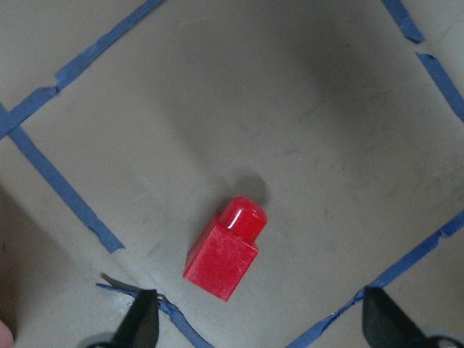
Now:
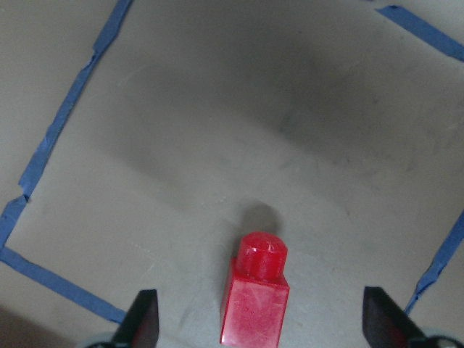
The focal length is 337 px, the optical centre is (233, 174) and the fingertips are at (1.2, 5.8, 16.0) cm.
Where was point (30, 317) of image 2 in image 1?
[17, 198]
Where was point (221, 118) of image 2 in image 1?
[254, 90]
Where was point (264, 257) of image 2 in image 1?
[248, 218]
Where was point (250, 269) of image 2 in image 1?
[232, 224]
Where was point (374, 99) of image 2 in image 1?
[384, 126]
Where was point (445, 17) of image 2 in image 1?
out of view
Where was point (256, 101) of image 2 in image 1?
[288, 88]
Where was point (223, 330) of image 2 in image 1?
[190, 266]
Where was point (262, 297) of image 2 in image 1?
[233, 251]
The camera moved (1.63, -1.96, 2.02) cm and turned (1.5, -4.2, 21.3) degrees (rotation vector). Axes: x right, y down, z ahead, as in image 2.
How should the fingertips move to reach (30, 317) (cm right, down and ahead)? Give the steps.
Same point in image 1: (17, 198)
Lens distortion: small
Corrected for the turn = (17, 198) rotated by (-1.5, 4.2, -21.3) degrees = (73, 275)
Parallax in x = 73 - 30 = 43 px
Pixels from centre = 73 - 233 = -160 px
Depth = (focal length * move right - pixels from centre * move ahead) / parallax = (337 * 1.63 - (-160) * 2.02) / 43 = (549.31 - (-323.2)) / 43 = 872.51 / 43 = 20.3 cm
Right of the camera = (x - centre x) * depth / focal length = (30 - 233) * 20.3 / 337 = -12.2 cm
Down from the camera = (y - centre y) * depth / focal length = (317 - 174) * 20.3 / 337 = 8.6 cm
From the fingertips = (right, down, depth) - fingertips = (-12.2, 8.6, 20.3) - (1.2, 5.8, 16.0) = (-13.4, 2.8, 4.3) cm
Between the fingers? no
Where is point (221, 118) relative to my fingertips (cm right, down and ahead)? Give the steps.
Same point in image 1: (254, 90)
Lens distortion: small
Corrected for the turn = (254, 90) rotated by (-1.5, 4.2, -21.3) degrees = (248, 92)
Parallax in x = 248 - 221 = 27 px
Pixels from centre = 248 - 233 = 15 px
Depth = (focal length * move right - pixels from centre * move ahead) / parallax = (337 * 1.63 - 15 * 2.02) / 27 = (549.31 - 30.3) / 27 = 519.01 / 27 = 19.2 cm
Right of the camera = (x - centre x) * depth / focal length = (221 - 233) * 19.2 / 337 = -0.7 cm
Down from the camera = (y - centre y) * depth / focal length = (118 - 174) * 19.2 / 337 = -3.2 cm
From the fingertips = (right, down, depth) - fingertips = (-0.7, -3.2, 19.2) - (1.2, 5.8, 16.0) = (-1.9, -9.0, 3.2) cm
Between the fingers? no
